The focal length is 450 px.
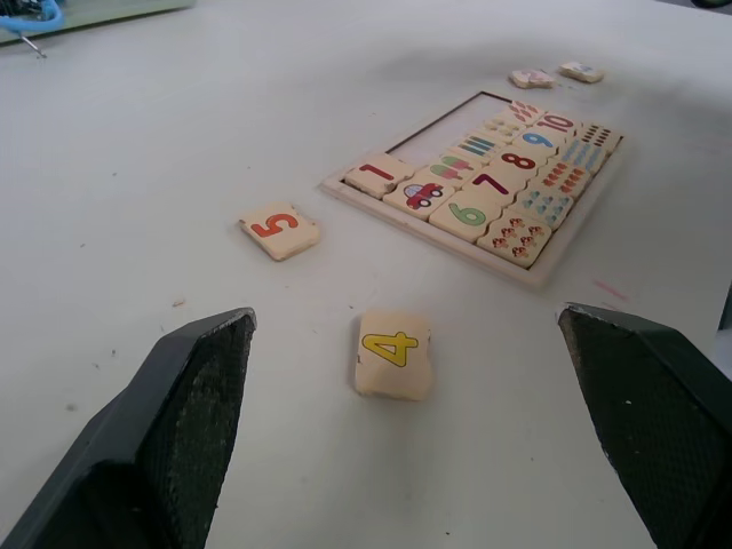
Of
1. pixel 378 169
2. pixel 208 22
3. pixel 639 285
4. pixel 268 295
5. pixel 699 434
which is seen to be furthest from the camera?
pixel 208 22

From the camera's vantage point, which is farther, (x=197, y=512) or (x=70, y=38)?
(x=70, y=38)

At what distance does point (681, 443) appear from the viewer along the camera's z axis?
6.4 centimetres

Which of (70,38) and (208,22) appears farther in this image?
(208,22)

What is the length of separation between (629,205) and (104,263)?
282 mm

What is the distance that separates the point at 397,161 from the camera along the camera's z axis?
0.27m

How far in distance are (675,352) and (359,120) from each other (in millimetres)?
278

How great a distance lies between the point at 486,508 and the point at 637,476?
0.07 meters

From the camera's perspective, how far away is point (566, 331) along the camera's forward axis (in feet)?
0.32

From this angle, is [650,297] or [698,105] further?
[698,105]

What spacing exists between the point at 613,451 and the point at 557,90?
382mm

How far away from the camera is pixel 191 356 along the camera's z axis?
0.07 m

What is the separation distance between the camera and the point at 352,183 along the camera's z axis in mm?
252

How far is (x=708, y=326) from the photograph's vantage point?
19.6 centimetres

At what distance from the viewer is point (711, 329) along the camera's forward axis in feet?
0.64

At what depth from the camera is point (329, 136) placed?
0.30 meters

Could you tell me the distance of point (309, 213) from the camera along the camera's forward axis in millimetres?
235

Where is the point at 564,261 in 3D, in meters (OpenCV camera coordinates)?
(0.098, -0.006, 0.222)

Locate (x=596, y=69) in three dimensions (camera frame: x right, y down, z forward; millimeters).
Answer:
(225, -198, 434)

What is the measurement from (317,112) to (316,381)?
221 mm

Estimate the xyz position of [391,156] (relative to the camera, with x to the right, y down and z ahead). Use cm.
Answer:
(1.6, -7.4, 28.5)

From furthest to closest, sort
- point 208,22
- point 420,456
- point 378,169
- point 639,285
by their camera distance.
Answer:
point 208,22 > point 378,169 > point 639,285 > point 420,456

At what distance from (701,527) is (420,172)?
0.734ft
